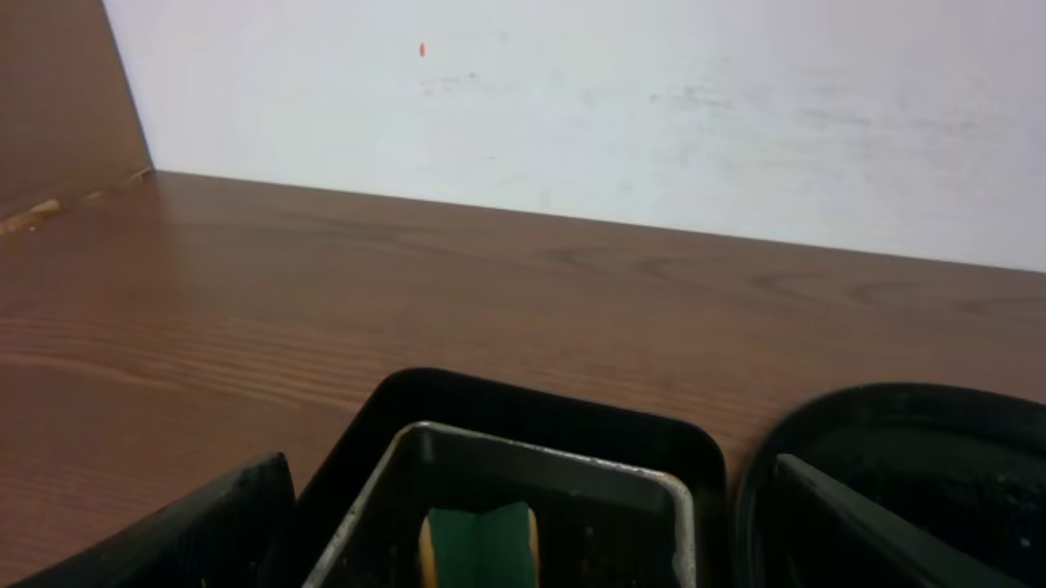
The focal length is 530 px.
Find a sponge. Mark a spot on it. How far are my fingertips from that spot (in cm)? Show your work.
Where the fingertips would meet: pixel (522, 482), depth ≈ 9.5 cm
Sponge: pixel (478, 547), depth ≈ 22.9 cm
Ahead = object depth - fingertip depth = 22.9 - 9.5 = 13.4 cm
Right of the fingertips ≈ -2.1 cm
Down from the fingertips ≈ 7.6 cm
Distance = √(ahead² + right² + down²) = √(13.4² + (-2.1)² + 7.6²) = 15.5 cm
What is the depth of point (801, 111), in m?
0.53
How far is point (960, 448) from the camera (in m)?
0.34
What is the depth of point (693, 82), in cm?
53.1
